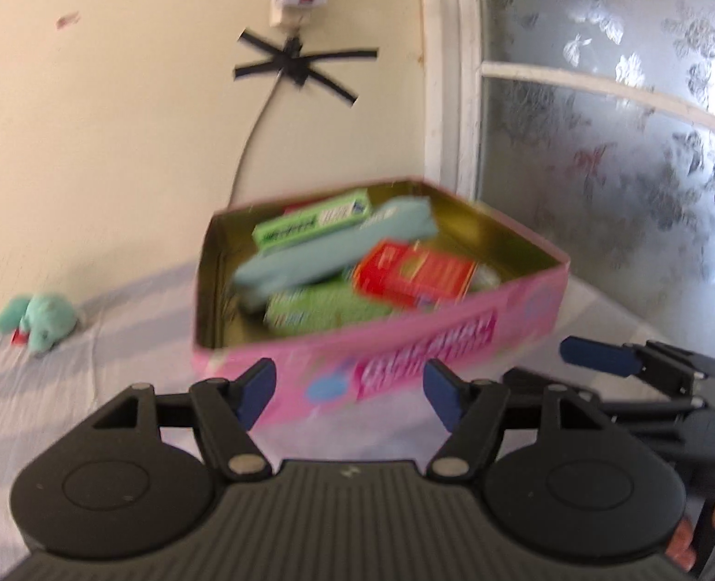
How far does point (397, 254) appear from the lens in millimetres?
285

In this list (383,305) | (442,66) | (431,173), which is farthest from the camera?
(431,173)

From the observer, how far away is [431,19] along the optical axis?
0.446 meters

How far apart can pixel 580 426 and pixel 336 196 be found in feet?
1.434

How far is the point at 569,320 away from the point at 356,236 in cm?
23.1

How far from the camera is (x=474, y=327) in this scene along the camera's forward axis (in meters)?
0.238

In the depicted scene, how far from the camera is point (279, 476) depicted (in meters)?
0.057

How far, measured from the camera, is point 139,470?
0.051m

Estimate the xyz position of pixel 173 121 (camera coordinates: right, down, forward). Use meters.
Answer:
(-0.239, -0.222, 0.366)

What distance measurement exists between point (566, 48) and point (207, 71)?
50.0 centimetres

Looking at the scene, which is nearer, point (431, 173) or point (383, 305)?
point (383, 305)

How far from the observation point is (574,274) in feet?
1.576

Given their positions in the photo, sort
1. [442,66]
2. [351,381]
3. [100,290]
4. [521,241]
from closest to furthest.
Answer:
[351,381] < [521,241] < [100,290] < [442,66]

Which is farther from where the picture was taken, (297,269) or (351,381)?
(297,269)

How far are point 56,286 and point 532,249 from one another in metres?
0.610

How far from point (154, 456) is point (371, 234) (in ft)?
0.899

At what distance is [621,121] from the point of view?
0.316 m

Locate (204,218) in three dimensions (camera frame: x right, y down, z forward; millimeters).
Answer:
(-219, -104, 454)

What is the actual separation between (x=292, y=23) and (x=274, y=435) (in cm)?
47.4

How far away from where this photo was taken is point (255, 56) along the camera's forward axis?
1.236 ft

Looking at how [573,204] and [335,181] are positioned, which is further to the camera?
[335,181]

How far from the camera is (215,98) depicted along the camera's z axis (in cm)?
38.0

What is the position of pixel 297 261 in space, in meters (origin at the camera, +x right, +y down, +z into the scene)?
(-0.053, -0.026, 0.303)
